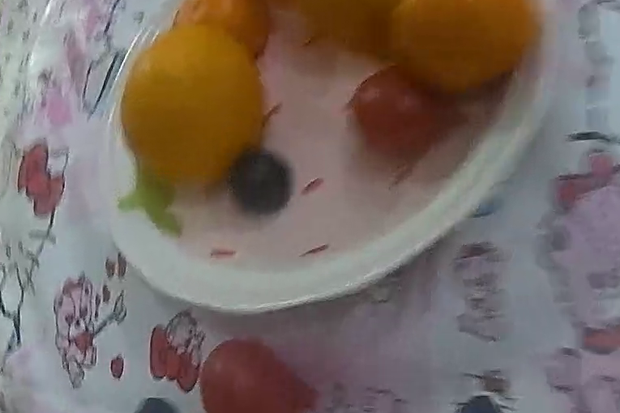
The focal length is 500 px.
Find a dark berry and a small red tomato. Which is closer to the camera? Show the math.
Dark berry: at (258, 178), depth ≈ 17.8 cm
Small red tomato: at (399, 117), depth ≈ 14.7 cm
Comparison: 14.7 < 17.8
Answer: small red tomato
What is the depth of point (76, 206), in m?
0.234
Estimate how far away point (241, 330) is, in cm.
18.1
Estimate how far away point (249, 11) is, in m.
0.194
